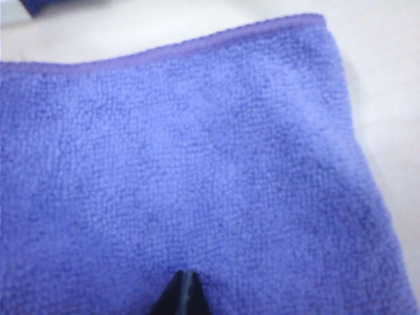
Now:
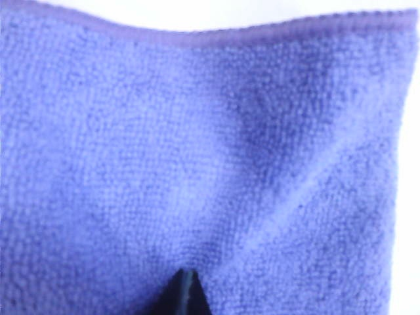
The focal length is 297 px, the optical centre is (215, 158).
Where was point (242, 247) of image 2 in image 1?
moved
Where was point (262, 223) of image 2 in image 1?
moved
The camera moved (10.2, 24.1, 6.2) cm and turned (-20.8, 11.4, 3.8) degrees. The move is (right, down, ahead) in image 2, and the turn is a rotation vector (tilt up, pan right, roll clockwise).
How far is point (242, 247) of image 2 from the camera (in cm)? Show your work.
In image 1: it moved, so can't triangulate
Estimated depth: about 10.3 cm
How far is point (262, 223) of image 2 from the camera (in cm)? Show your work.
In image 1: it moved, so can't triangulate
Estimated depth: about 10.3 cm
